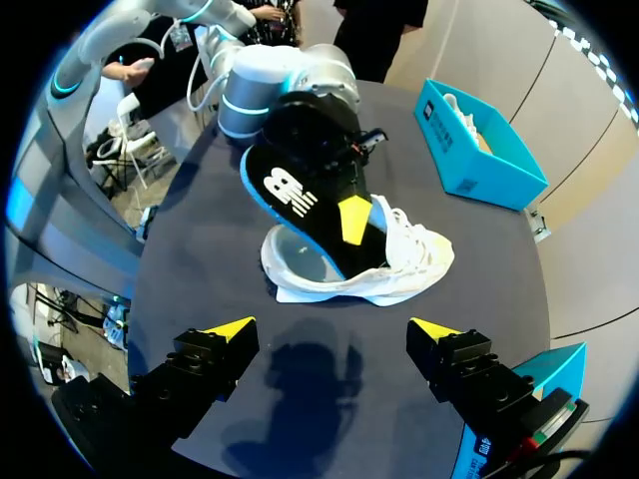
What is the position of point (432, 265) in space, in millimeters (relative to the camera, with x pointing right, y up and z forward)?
(140, -29, 273)

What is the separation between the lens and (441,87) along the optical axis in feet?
1.489

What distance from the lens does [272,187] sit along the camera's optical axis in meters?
0.153

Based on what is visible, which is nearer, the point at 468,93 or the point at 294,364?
the point at 294,364

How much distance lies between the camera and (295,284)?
0.779ft

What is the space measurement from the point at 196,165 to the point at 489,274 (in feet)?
2.307

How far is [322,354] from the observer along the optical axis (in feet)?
0.891

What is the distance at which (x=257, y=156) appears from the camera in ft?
0.505

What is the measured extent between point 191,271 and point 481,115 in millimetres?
945

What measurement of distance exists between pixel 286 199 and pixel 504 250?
1.609ft

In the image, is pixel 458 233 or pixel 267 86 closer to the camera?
pixel 267 86

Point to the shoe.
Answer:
(399, 259)

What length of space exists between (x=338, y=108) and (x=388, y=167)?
0.854 feet

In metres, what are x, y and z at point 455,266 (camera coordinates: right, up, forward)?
(0.229, -0.041, 0.346)

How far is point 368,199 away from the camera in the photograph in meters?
0.187

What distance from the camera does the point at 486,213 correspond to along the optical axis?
412 mm

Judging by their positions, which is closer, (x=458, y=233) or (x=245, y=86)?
(x=245, y=86)

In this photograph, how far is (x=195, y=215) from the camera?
13.61 inches
